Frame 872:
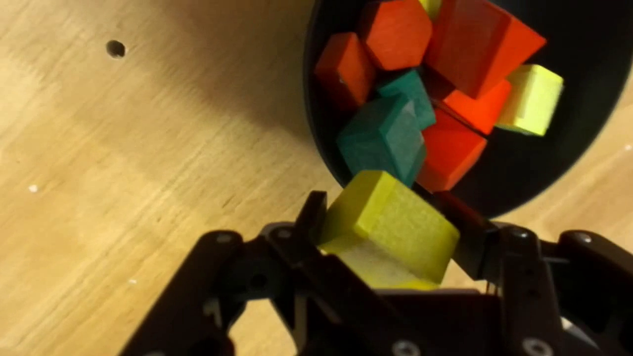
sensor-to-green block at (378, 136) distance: 0.170 metres
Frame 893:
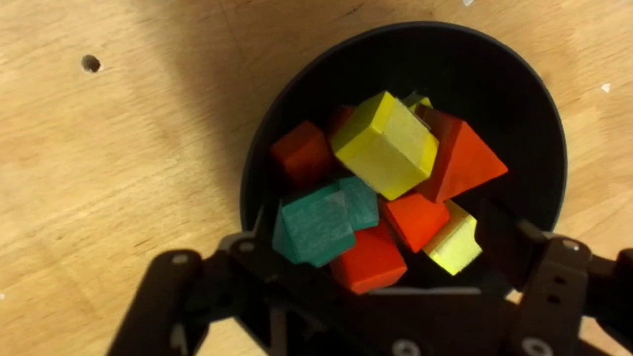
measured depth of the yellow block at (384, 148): 0.161 metres
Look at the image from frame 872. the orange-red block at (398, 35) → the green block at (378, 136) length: 0.062 metres
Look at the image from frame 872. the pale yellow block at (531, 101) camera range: 0.200 metres
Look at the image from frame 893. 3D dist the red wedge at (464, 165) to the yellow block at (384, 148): 0.044 metres
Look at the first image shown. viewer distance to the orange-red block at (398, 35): 0.192 metres
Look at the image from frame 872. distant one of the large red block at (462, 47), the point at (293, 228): the large red block at (462, 47)
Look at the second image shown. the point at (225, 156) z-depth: 0.228 metres
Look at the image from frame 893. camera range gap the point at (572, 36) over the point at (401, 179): 0.072 metres
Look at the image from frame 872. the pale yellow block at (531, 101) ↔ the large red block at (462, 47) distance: 0.054 metres
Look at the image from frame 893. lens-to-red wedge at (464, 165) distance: 0.175 metres
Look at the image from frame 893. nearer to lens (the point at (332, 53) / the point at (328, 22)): the point at (332, 53)
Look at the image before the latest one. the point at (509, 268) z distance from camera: 0.096 metres
